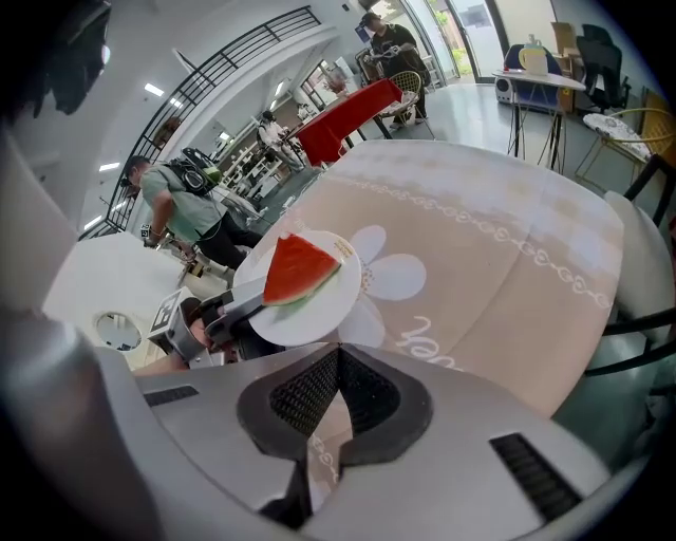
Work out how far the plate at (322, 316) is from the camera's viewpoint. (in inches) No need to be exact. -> 6
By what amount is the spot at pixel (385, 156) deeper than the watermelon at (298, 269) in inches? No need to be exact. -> 7
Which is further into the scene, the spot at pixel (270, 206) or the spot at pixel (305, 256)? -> spot at pixel (270, 206)
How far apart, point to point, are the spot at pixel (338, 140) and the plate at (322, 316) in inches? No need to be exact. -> 46
